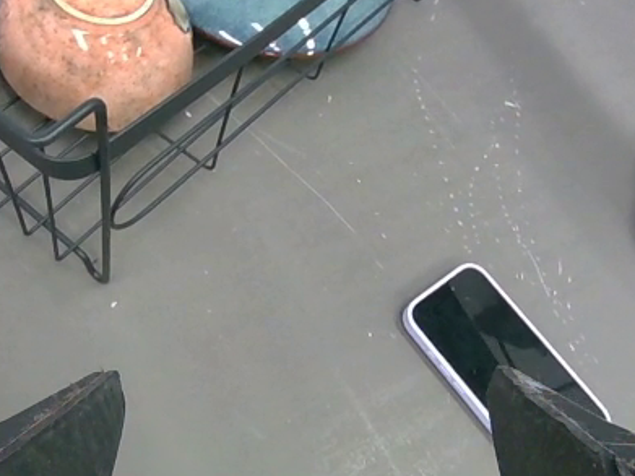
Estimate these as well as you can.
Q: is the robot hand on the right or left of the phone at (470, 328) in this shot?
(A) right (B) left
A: B
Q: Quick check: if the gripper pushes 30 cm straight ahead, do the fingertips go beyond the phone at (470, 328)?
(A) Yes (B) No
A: A
